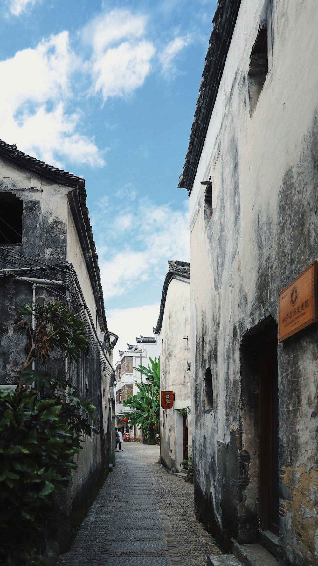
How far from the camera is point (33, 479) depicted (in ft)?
11.0

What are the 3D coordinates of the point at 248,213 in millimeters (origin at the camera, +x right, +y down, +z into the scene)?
(1043, -813, 6055)

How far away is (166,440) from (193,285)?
10819 millimetres

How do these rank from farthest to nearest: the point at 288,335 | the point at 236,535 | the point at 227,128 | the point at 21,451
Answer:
the point at 227,128
the point at 236,535
the point at 288,335
the point at 21,451

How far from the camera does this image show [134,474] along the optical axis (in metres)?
18.4

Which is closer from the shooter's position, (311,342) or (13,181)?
(311,342)

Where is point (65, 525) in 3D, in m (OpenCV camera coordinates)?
(-1.32, 3.41, 7.28)

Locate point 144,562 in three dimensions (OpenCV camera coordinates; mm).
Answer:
(-187, 3620, 6707)

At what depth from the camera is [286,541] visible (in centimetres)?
422

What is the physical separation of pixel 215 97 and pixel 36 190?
331 cm

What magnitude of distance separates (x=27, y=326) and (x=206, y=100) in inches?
197

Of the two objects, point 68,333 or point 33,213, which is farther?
point 33,213

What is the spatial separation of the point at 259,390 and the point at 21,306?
11.7ft

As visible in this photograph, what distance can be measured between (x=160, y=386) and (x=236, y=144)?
62.3 feet

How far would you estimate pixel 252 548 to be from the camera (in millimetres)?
5676

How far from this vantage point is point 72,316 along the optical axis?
6598 millimetres

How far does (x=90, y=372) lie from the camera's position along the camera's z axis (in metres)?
12.4

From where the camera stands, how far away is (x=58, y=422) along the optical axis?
3951 millimetres

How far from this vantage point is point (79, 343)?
6.67 metres

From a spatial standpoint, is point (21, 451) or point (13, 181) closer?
point (21, 451)

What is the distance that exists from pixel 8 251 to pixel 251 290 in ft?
13.4

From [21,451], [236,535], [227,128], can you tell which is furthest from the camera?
[227,128]

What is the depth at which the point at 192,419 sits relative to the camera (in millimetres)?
11016
